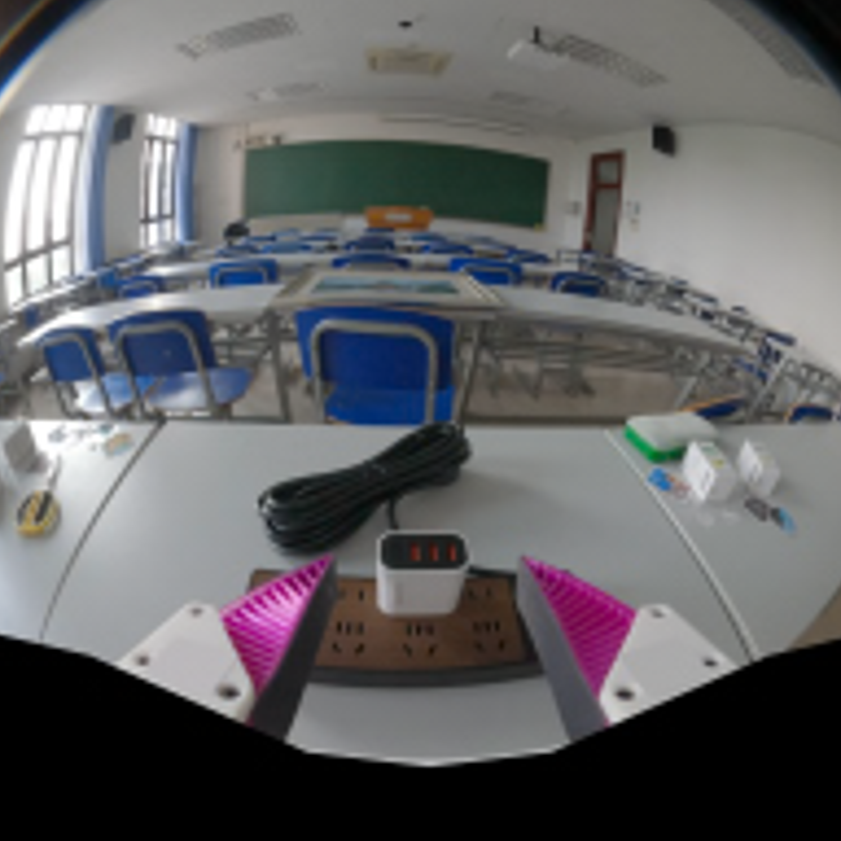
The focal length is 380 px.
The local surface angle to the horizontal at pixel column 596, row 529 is 0°.
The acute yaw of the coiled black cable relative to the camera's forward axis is 49°.
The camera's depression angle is 31°.
